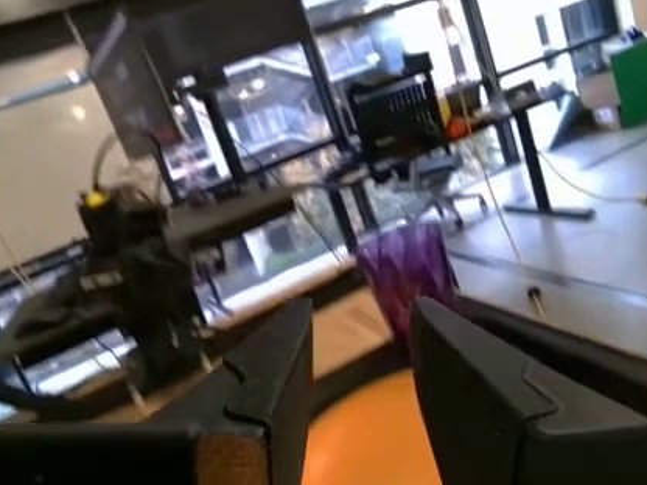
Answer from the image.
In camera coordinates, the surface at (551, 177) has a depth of 12.9 feet.
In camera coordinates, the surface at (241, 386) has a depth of 0.2 feet.
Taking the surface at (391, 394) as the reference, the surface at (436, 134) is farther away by 7.2 feet.
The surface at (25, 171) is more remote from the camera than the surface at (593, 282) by 2.7 feet.
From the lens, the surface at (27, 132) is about 10.4 feet away.
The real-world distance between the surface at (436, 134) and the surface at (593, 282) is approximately 3.5 feet.
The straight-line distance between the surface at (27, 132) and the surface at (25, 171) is 0.8 feet.
